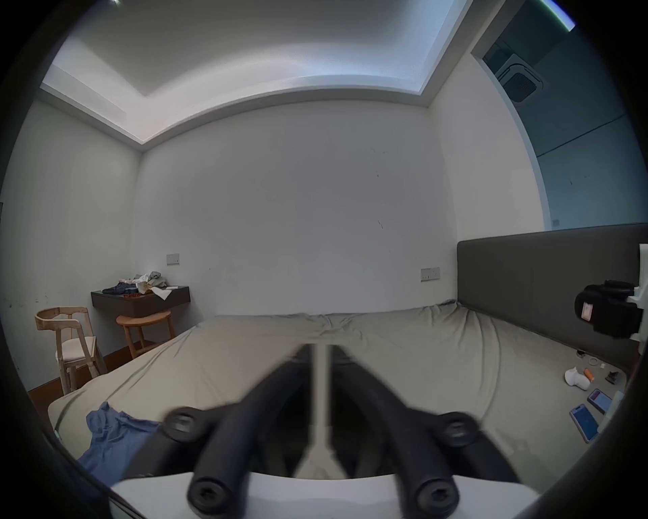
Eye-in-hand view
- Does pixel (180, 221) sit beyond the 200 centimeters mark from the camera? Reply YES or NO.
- NO
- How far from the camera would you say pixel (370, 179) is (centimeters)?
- 137.0 centimeters
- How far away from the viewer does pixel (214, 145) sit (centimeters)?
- 140.9 centimeters
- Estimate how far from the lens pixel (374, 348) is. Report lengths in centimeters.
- 81.3 centimeters
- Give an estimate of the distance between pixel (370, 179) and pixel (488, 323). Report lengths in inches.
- 50.5 inches
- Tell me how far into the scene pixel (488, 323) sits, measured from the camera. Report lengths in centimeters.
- 80.0 centimeters
